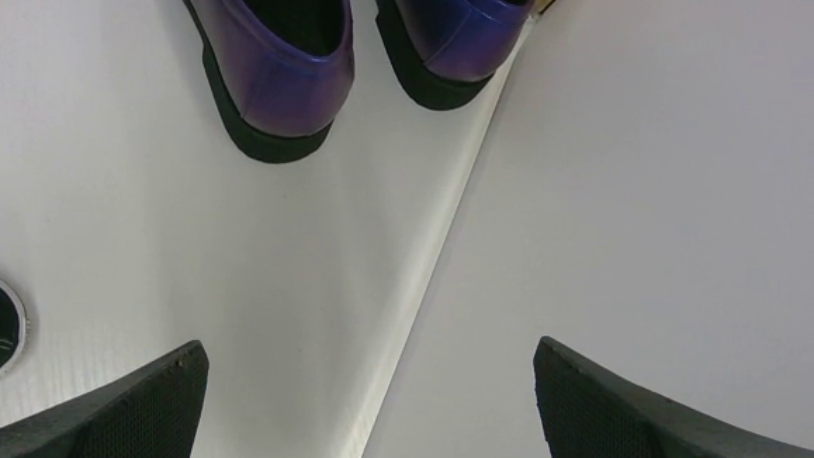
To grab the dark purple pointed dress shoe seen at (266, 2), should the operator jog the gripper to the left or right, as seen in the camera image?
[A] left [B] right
[A] left
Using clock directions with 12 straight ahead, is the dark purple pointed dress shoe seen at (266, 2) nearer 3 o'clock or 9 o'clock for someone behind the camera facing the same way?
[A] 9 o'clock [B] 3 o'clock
[A] 9 o'clock
